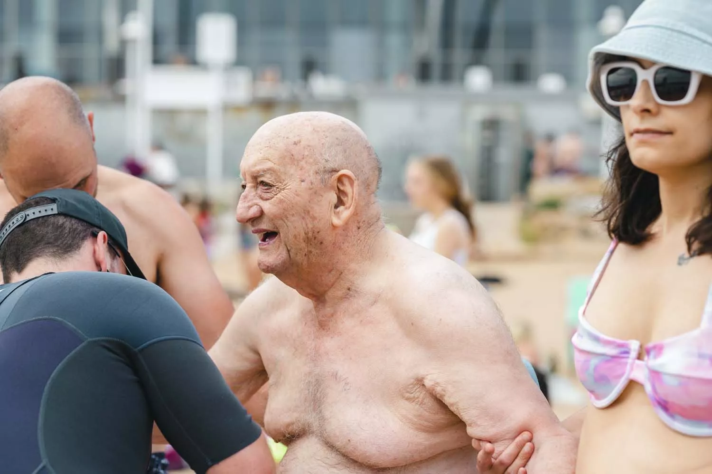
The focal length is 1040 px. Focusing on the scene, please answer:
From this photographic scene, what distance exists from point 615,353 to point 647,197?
408 mm

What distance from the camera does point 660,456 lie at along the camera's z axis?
208 centimetres

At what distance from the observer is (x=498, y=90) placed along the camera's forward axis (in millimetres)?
28031

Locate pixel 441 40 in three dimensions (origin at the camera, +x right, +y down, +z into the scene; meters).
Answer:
(2.80, -6.46, 34.25)

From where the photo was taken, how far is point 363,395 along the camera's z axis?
2607mm

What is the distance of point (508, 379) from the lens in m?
2.46

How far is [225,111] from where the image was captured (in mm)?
25734

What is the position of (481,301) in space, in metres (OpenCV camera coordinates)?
(0.31, 0.16, 2.55)

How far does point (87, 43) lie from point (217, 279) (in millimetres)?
33352

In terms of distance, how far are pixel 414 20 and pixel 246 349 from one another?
105 feet

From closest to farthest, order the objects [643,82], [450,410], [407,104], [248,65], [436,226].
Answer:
[643,82] < [450,410] < [436,226] < [407,104] < [248,65]

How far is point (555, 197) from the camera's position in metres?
21.4

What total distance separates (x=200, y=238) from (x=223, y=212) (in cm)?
1971

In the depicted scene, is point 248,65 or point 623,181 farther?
point 248,65

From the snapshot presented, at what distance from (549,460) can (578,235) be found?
1999 cm

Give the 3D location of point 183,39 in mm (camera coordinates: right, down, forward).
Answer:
(-5735, -6589, 34750)

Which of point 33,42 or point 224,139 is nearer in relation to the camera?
point 224,139

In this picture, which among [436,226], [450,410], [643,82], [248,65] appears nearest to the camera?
[643,82]

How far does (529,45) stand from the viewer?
34.4 metres

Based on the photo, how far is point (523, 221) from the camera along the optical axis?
2239cm

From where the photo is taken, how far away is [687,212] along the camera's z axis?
2197mm

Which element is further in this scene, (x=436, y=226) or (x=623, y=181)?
(x=436, y=226)

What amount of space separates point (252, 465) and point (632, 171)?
1089 mm
